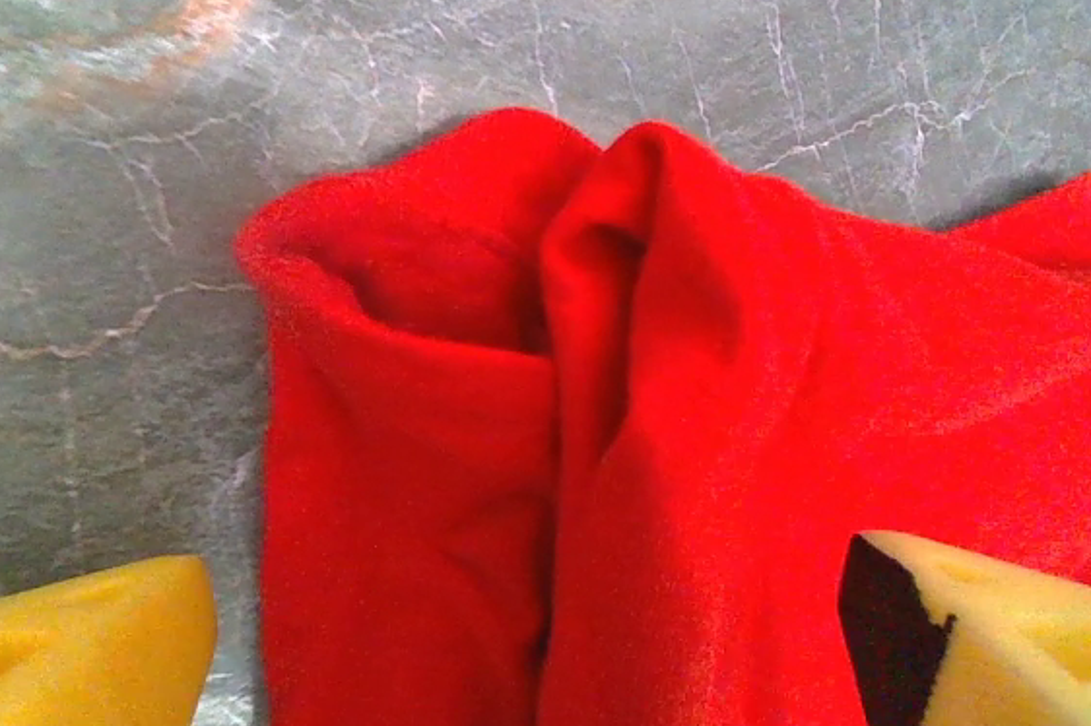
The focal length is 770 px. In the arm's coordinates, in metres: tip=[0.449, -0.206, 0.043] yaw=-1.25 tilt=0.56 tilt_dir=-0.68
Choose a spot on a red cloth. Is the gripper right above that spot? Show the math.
Red cloth: at (604, 396)
Where the gripper would land: (492, 541)
Gap right in the image ≈ 0.013 m
Gap up in the image ≈ 0.020 m
Image right, in the arm's axes = (cos(yaw), sin(yaw)) = (cos(-1.25), sin(-1.25)) = (0.315, -0.949)
Image up, in the arm's axes = (-sin(yaw), cos(yaw)) = (0.949, 0.315)
Move = gap right × image right + gap up × image up = 0.013 × (0.315, -0.949) + 0.020 × (0.949, 0.315) = (0.023, -0.006) m
Target = tip + move = (0.449, -0.206) + (0.023, -0.006) = (0.472, -0.212) m
Distance to move = √(0.023² + (-0.006)²) = 0.024 m
Lined up (within 0.02 m)? 0.024 ≥ 0.02, so no
